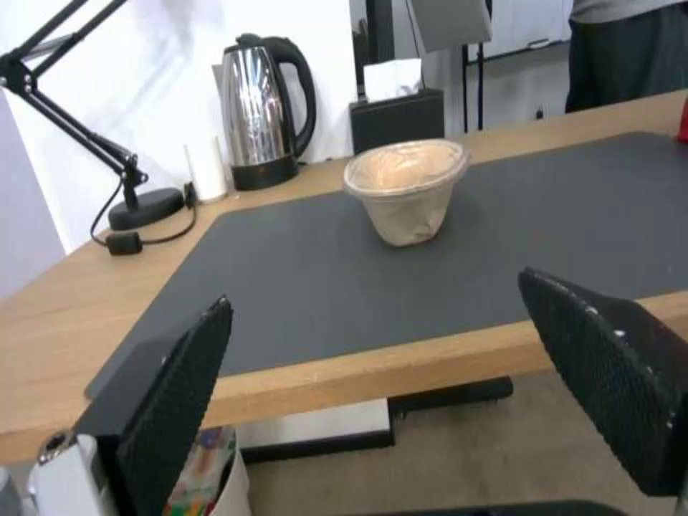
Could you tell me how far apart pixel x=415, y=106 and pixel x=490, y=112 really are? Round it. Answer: 245 cm.
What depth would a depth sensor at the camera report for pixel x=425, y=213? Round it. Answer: 37 cm.
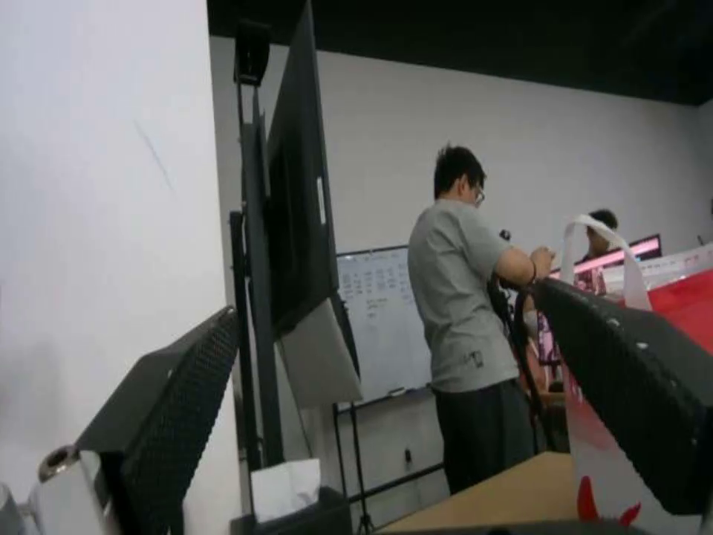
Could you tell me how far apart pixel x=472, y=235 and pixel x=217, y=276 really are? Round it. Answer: 94 cm.
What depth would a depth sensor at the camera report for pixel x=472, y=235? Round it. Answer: 134 cm.
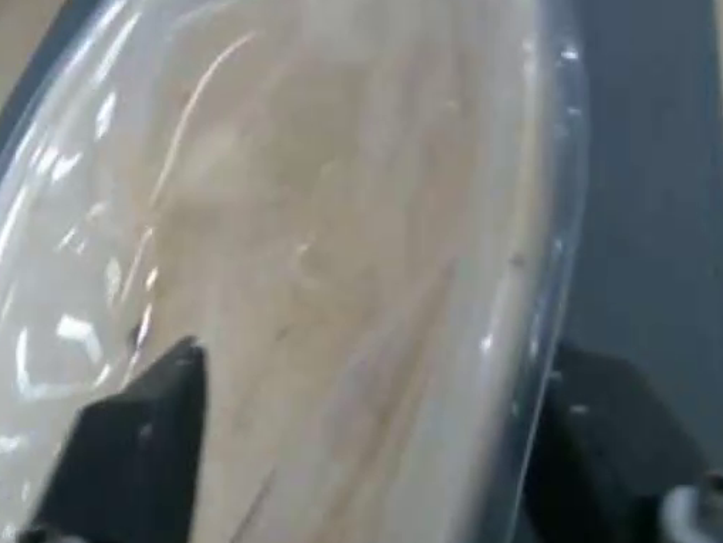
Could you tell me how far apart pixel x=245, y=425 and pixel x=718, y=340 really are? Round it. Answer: 10 cm.
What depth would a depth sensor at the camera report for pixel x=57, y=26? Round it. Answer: 47 cm.
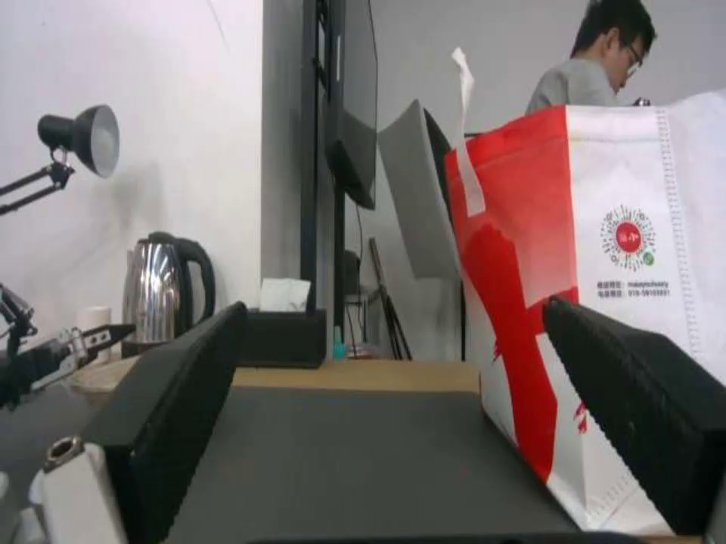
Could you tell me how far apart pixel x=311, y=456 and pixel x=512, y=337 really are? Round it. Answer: 26 cm.
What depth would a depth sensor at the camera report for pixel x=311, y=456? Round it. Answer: 45 cm.
